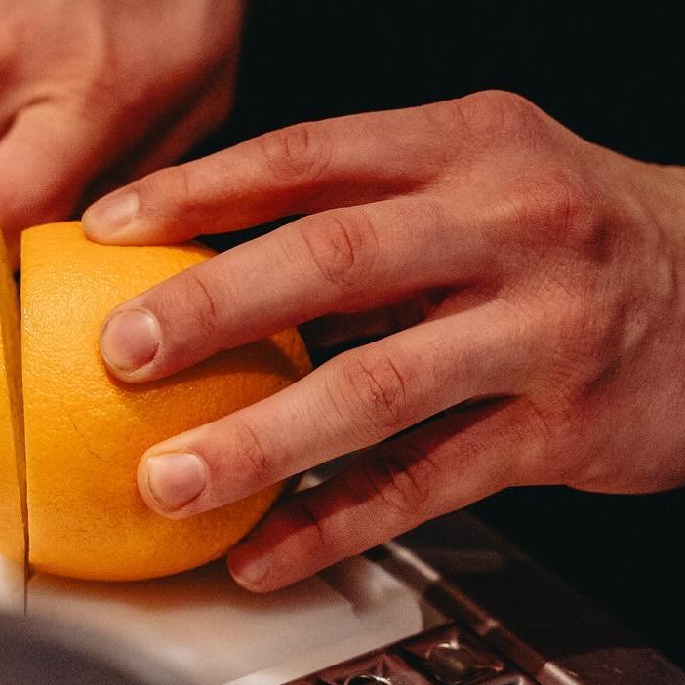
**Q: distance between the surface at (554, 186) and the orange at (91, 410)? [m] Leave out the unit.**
0.132

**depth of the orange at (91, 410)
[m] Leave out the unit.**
0.620

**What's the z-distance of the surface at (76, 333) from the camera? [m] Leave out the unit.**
0.624

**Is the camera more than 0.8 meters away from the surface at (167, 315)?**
no

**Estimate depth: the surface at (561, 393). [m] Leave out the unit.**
0.666

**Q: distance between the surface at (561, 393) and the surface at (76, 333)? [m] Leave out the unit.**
0.128

